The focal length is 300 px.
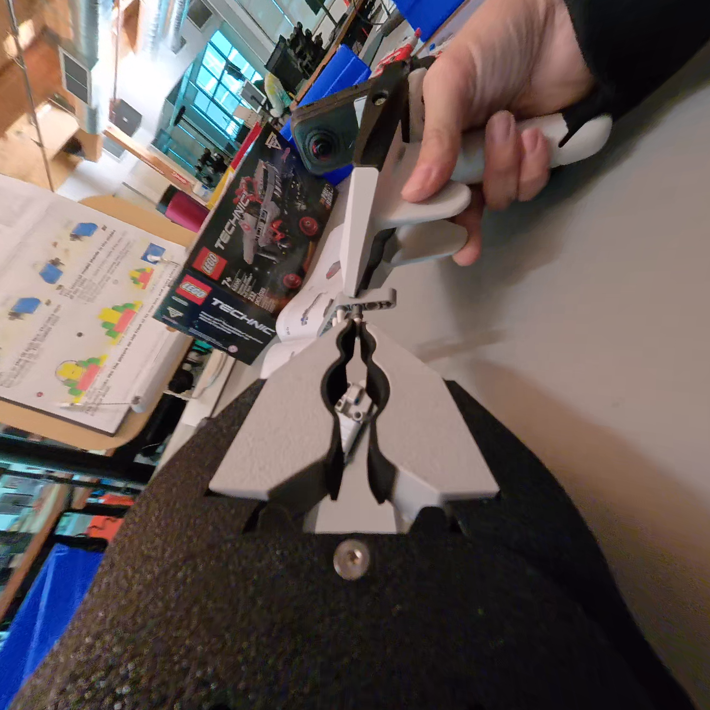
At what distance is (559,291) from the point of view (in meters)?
0.157

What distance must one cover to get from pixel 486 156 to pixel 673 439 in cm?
15.6

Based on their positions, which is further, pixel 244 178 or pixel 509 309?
pixel 244 178

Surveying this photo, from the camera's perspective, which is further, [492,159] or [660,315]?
[492,159]

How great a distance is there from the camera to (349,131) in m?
0.224

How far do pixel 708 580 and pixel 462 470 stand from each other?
9.0 cm

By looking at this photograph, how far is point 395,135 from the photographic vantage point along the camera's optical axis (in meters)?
0.156

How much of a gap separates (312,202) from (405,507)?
0.490 metres

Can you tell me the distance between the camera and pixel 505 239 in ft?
0.653

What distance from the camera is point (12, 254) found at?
0.411 meters

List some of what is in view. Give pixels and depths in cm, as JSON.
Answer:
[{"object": "kit box", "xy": [246, 246], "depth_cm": 39.0}]

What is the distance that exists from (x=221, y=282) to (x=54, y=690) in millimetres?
374

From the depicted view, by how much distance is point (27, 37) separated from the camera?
3.705 metres

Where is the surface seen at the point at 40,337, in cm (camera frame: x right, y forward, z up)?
(-41.6, 39.4, 2.3)

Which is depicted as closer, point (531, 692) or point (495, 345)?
point (531, 692)

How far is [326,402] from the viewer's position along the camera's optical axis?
3.48 inches

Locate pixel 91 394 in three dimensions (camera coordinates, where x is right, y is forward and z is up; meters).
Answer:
(-0.347, 0.392, -0.052)

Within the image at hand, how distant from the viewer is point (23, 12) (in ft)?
10.388
